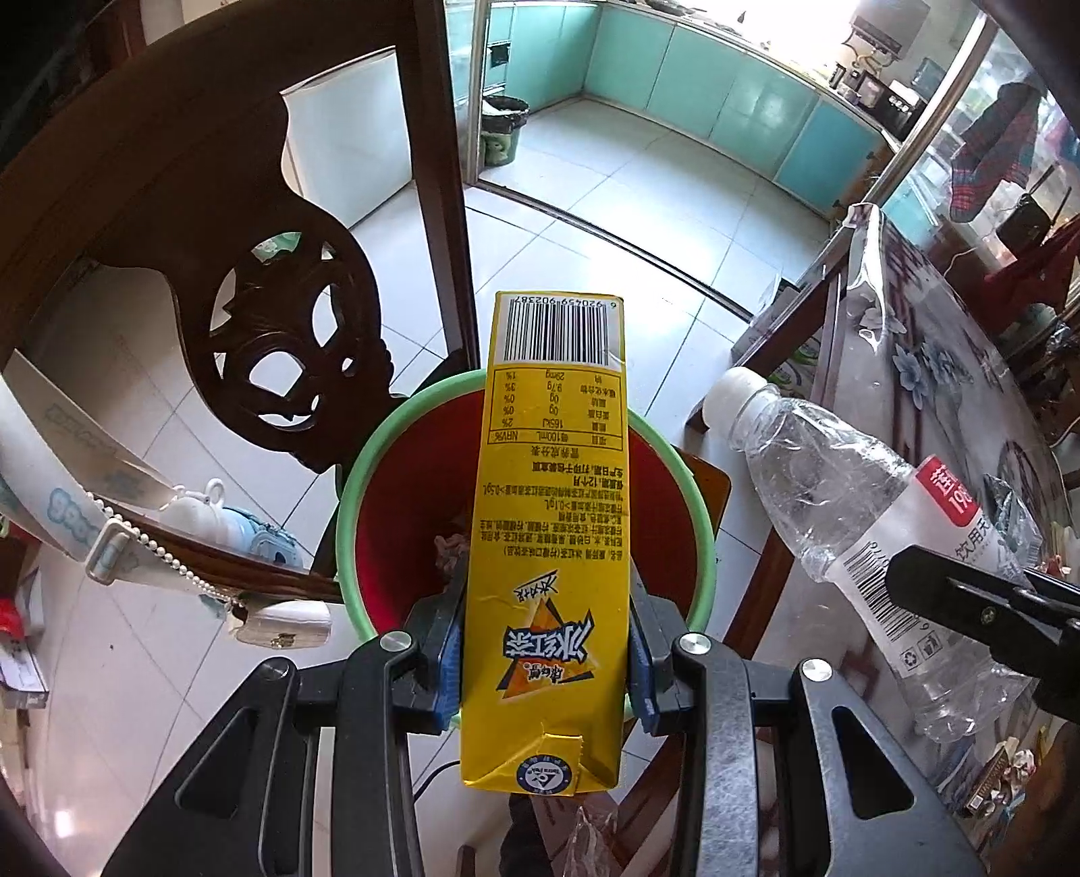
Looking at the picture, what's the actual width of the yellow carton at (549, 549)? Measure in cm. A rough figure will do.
3
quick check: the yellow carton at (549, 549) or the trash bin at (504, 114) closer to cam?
yellow carton
